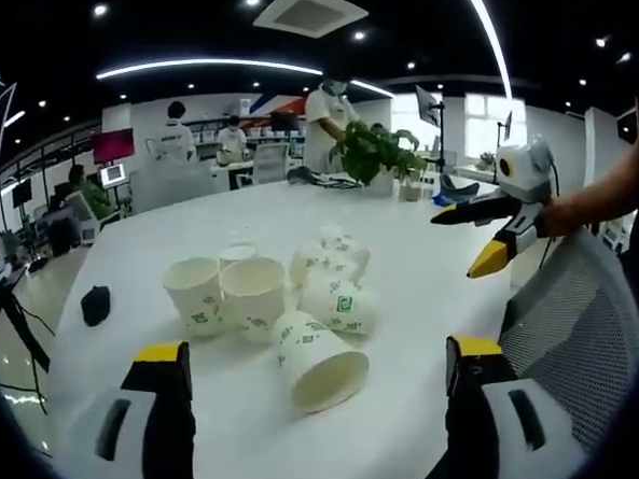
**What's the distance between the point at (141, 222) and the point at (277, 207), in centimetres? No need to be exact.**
55 centimetres

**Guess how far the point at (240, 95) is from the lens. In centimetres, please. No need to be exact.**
452 centimetres

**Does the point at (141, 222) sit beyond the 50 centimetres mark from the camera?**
Yes

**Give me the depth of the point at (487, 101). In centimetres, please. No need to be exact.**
339 centimetres

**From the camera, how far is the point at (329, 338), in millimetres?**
177 millimetres

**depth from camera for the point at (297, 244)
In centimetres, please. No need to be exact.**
49 centimetres

